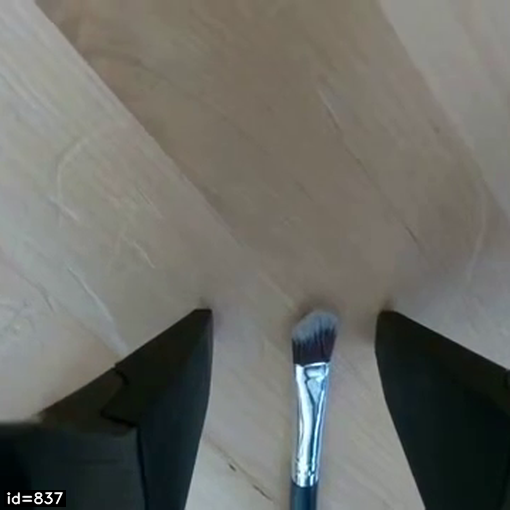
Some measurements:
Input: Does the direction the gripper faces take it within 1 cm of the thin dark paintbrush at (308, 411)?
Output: nope
